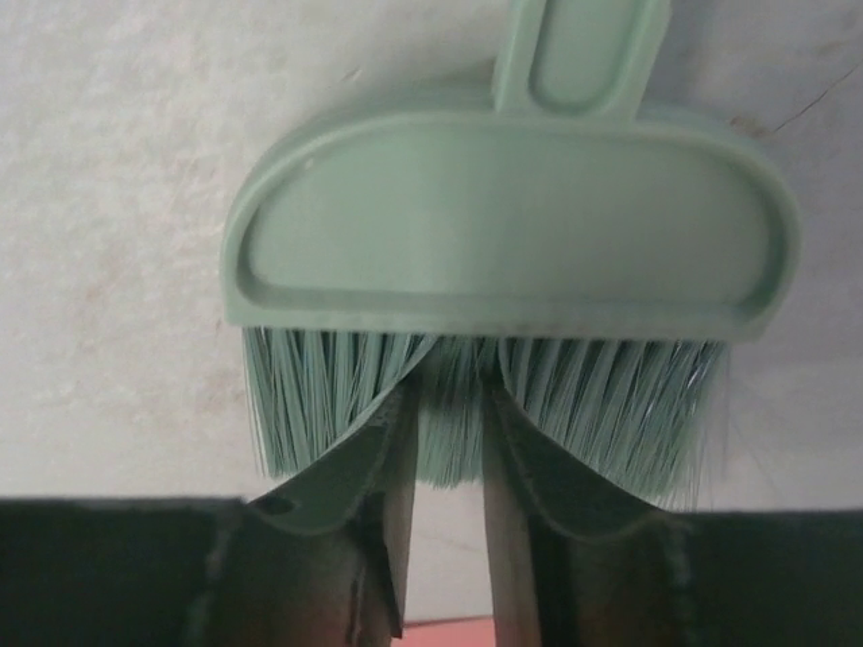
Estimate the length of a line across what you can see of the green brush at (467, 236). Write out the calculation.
Actual size: about 12.1 cm
Opposite edges: (229, 220), (794, 260)
Size in the image = sqrt((794 - 229)^2 + (260 - 220)^2) = 566 px
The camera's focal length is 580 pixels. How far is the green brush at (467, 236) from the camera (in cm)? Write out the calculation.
Depth = focal length * actual size / size in the image = 580 * 12.1 / 566 = 12.4 cm
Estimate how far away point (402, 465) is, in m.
0.125
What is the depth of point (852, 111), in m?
0.117
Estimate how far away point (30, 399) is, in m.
0.154
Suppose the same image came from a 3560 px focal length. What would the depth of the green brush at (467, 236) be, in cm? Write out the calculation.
Depth = focal length * actual size / size in the image = 3560 * 12.1 / 566 = 76.1 cm
